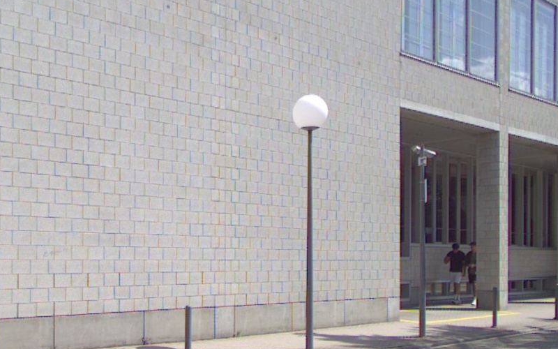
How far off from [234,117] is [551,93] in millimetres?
14231

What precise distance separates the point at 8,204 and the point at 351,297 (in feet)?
27.5

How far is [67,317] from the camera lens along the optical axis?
9770 mm

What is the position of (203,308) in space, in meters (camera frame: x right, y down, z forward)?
(-1.31, 2.23, 11.83)

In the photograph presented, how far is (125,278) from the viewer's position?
1066cm

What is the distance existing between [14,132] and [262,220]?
5350 mm

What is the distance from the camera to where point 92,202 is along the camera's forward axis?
33.7 feet

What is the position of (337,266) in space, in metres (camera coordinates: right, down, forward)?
(1.20, 1.88, 14.98)

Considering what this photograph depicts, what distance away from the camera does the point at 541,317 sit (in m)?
16.8

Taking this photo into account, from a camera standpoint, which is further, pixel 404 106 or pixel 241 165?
pixel 404 106

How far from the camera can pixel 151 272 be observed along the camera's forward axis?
11084mm

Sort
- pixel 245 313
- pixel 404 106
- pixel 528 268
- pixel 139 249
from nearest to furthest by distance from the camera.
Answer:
1. pixel 139 249
2. pixel 245 313
3. pixel 404 106
4. pixel 528 268

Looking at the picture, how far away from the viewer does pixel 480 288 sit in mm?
20532

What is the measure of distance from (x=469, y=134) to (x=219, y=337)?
11.9m

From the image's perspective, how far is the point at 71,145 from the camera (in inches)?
397

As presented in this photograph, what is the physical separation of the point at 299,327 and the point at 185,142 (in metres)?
4.12

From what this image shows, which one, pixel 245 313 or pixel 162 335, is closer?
pixel 162 335

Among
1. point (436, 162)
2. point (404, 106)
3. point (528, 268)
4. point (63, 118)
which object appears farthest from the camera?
point (528, 268)

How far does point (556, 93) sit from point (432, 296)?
7.91 metres

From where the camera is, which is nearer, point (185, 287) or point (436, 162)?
point (185, 287)

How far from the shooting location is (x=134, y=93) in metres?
11.1

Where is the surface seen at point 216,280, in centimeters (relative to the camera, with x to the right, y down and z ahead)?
(-111, 180, 1218)

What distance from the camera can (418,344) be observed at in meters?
12.1
